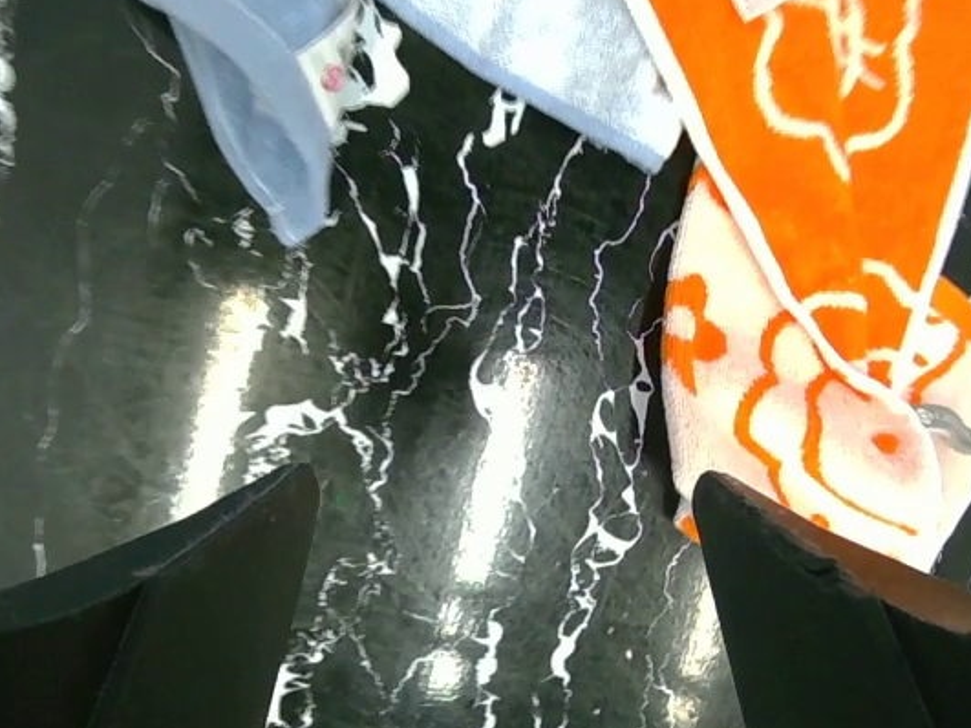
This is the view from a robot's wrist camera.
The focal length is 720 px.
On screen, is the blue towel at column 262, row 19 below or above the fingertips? Above.
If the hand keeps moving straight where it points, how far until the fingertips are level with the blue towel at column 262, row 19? 0.142 metres.
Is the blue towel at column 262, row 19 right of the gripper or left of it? Left.
